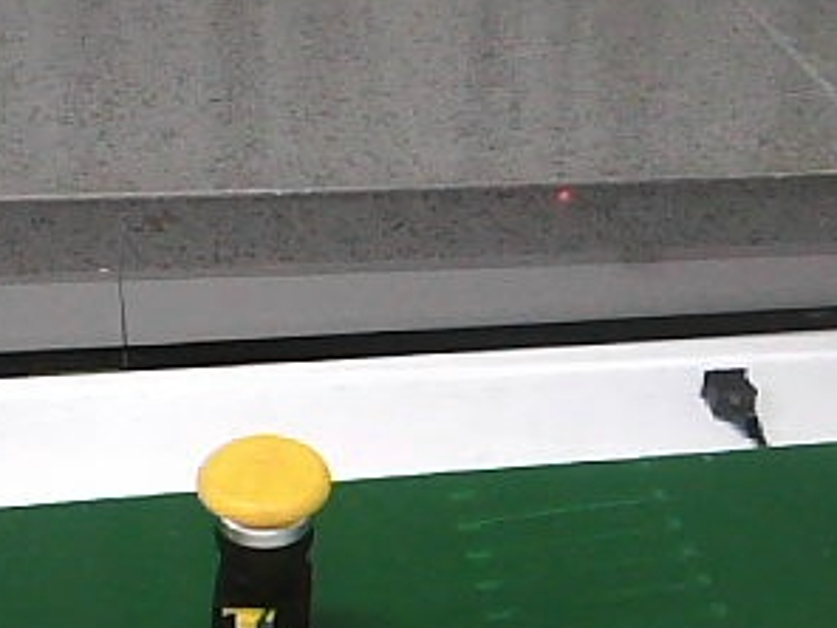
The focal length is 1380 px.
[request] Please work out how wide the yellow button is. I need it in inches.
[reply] 1.4 in
